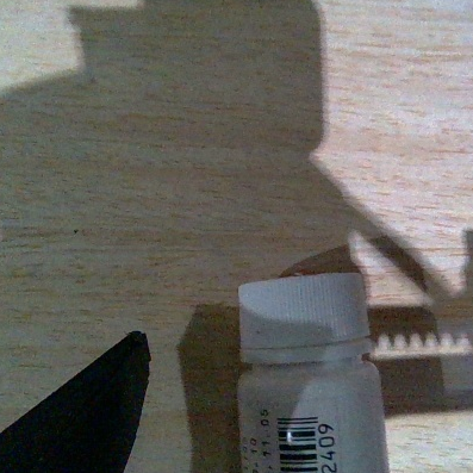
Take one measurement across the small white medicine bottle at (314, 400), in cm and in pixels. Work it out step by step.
True span ≈ 2.7 cm
Endpoints: (239, 405), (380, 397)
Apparent span = √((380 − 239)² + (405 − 397)²) = 141 px
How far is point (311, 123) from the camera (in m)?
0.123
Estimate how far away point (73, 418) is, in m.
0.073
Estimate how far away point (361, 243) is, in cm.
11.9
